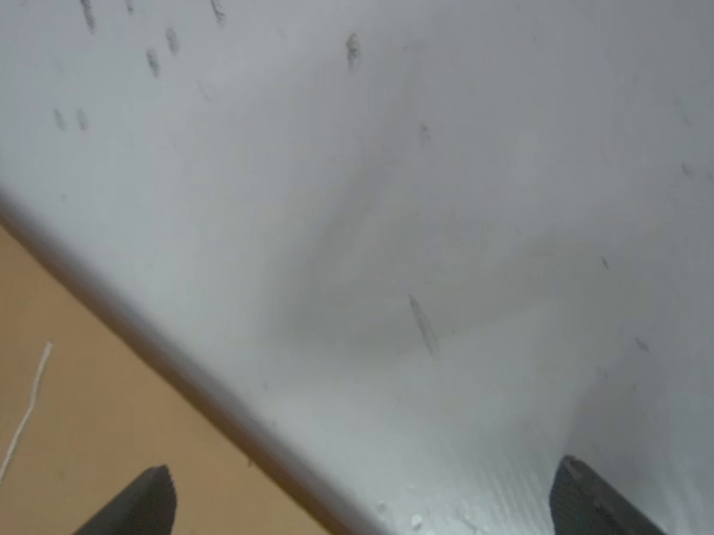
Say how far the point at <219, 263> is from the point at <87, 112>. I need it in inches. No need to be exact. around 3 inches
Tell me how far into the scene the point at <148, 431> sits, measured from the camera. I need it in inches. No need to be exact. around 6 inches
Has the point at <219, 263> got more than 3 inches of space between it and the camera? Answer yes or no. yes
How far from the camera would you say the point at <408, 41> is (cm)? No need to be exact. around 11 centimetres
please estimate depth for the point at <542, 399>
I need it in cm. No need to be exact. around 11 centimetres
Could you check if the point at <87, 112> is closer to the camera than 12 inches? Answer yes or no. yes
